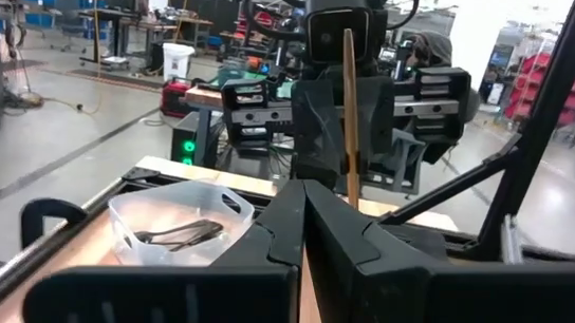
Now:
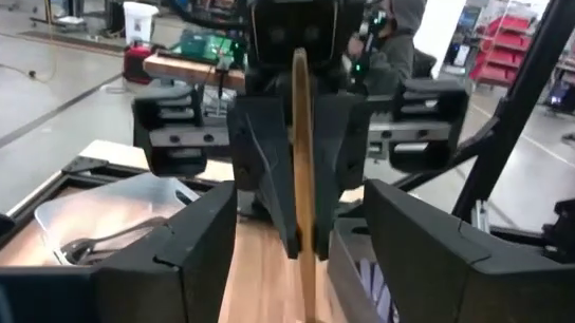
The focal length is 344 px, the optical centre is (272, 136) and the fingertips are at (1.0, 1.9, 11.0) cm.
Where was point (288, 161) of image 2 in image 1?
[337, 120]
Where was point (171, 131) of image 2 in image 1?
[247, 111]
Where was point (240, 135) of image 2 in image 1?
[300, 107]
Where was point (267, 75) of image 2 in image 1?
[318, 69]
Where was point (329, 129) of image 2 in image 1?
[365, 99]
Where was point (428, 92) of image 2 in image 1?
[440, 75]
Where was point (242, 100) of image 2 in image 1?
[302, 83]
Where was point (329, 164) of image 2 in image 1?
[366, 119]
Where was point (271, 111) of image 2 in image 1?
[324, 88]
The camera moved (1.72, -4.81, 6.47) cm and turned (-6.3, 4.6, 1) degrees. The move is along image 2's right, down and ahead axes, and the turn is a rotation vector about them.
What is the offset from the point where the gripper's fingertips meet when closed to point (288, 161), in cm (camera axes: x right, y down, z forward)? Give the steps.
In image 1: (337, 120)
Lens distortion: small
With the camera's turn undone = (337, 120) rotated by (6.3, -4.6, -1) degrees = (309, 81)
Shift in y = 81 - 161 = -80 px
Pixels from centre = 81 - 136 = -55 px
Depth = (focal length * move down - pixels from centre * move ahead) / shift = (344 * (-4.81) - (-55) * 6.47) / (-80) = (-1654.64 - (-355.85)) / (-80) = -1298.79 / (-80) = 16.2 cm
Right of the camera = (x - centre x) * depth / focal length = (288 - 272) * 16.2 / 344 = 0.8 cm
Down from the camera = (y - centre y) * depth / focal length = (161 - 136) * 16.2 / 344 = 1.2 cm
From the fingertips = (right, down, depth) - fingertips = (0.8, 1.2, 16.2) - (1.0, 1.9, 11.0) = (-0.2, -0.7, 5.2) cm
Between the fingers? no
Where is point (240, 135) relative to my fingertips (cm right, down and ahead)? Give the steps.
In image 1: (300, 107)
Lens distortion: small
With the camera's turn undone = (300, 107) rotated by (6.3, -4.6, -1) degrees = (272, 68)
Shift in y = 68 - 135 = -67 px
Pixels from centre = 68 - 136 = -68 px
Depth = (focal length * move down - pixels from centre * move ahead) / shift = (344 * (-4.81) - (-68) * 6.47) / (-67) = (-1654.64 - (-439.96)) / (-67) = -1214.68 / (-67) = 18.1 cm
Right of the camera = (x - centre x) * depth / focal length = (240 - 272) * 18.1 / 344 = -1.7 cm
Down from the camera = (y - centre y) * depth / focal length = (135 - 136) * 18.1 / 344 = -0.1 cm
From the fingertips = (right, down, depth) - fingertips = (-1.7, -0.1, 18.1) - (1.0, 1.9, 11.0) = (-2.7, -2.0, 7.1) cm
Between the fingers? no
